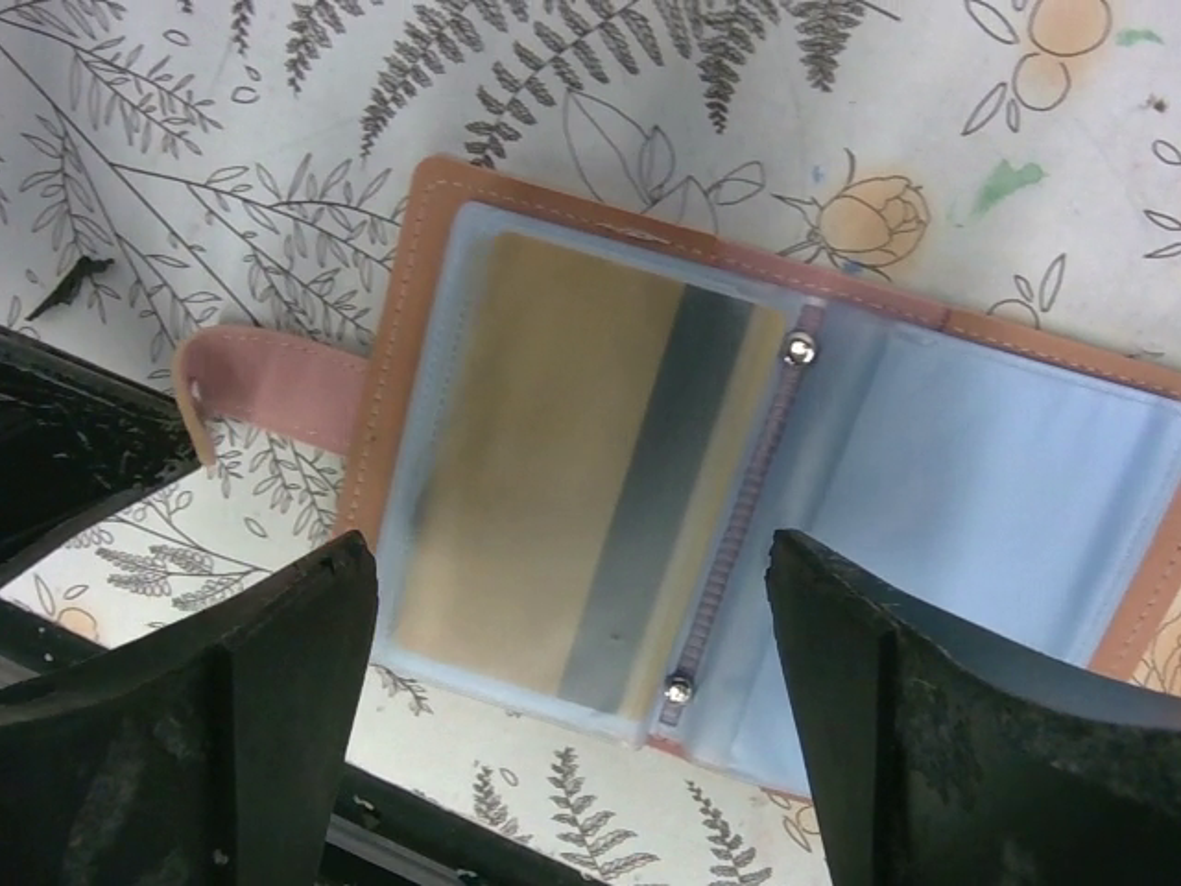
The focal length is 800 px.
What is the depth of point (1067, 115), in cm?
13.7
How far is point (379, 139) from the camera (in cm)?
15.2
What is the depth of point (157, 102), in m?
0.155
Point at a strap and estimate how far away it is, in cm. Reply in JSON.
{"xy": [261, 377], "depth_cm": 16.5}
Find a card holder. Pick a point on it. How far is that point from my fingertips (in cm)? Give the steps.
Where the fingertips would meet: pixel (571, 550), depth ≈ 14.9 cm
Card holder: pixel (652, 395), depth ≈ 14.7 cm
Forward = object depth - fingertip depth = 14.7 - 14.9 = -0.2 cm
Right of the fingertips ≈ 1.5 cm
Down from the fingertips ≈ -2.9 cm
Straight-line distance = √(forward² + right² + down²) = √((-0.2)² + 1.5² + (-2.9)²) = 3.3 cm
